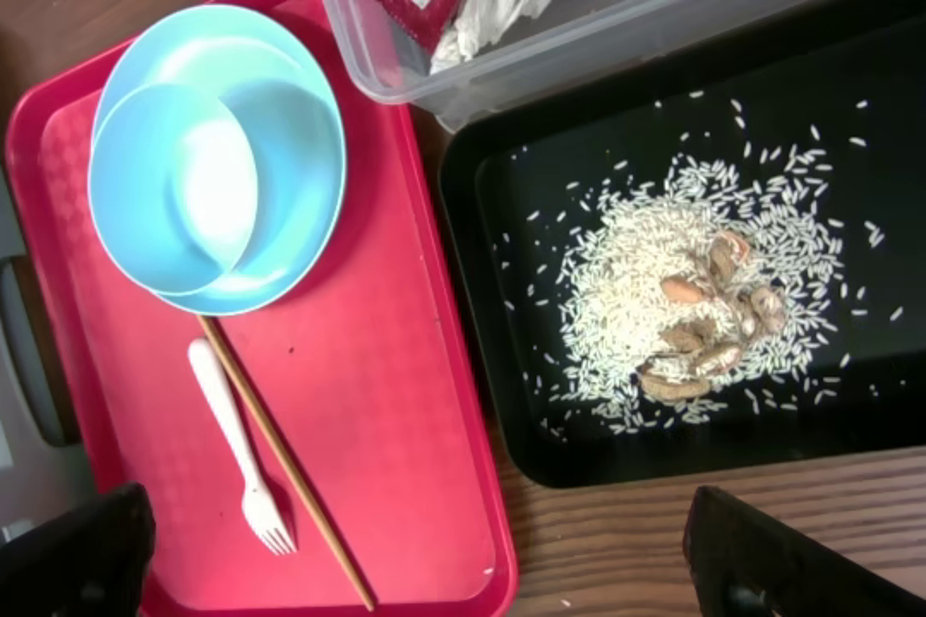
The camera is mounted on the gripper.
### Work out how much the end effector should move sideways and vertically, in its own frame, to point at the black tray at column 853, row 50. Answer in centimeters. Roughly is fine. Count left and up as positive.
[-19, 7]

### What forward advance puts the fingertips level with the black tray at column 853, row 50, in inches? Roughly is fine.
8

